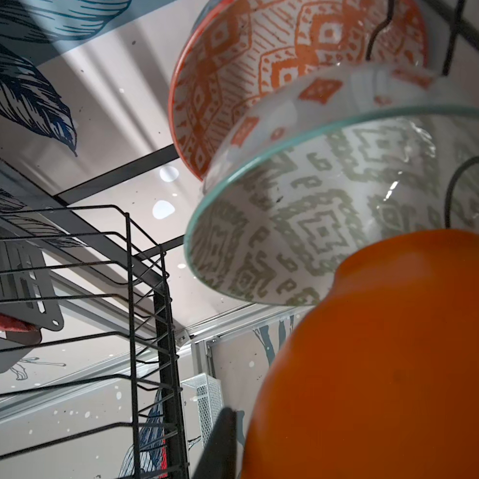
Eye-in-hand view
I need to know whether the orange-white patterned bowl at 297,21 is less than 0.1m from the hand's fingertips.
no
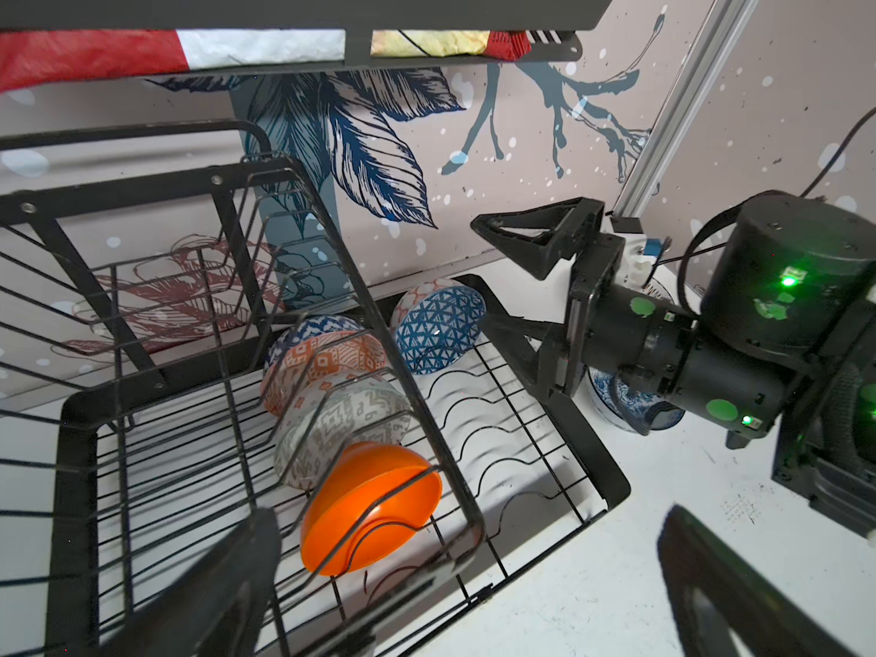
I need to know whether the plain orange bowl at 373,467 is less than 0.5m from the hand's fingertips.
yes
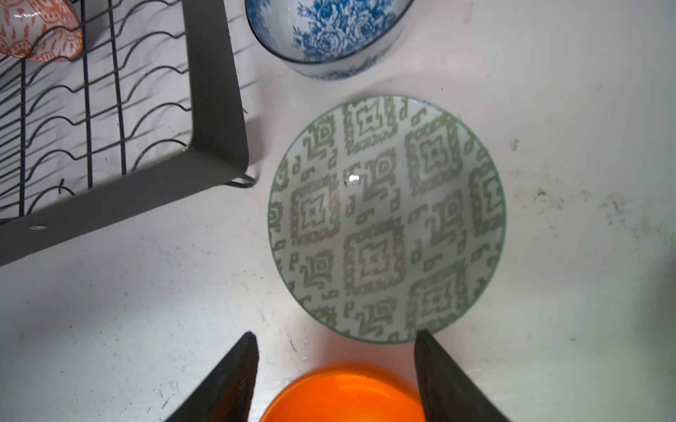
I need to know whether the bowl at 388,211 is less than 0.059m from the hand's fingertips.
no
